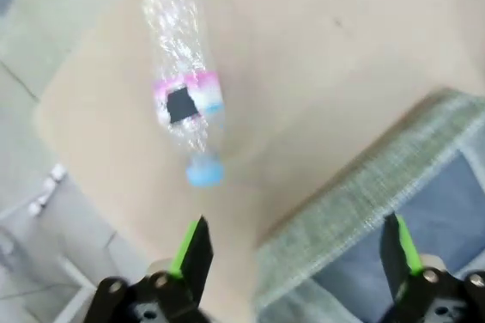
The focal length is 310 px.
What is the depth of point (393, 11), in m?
0.25
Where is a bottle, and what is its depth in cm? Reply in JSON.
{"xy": [187, 91], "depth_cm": 22.5}
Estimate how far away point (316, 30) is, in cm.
26.0
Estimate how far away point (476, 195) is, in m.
0.28
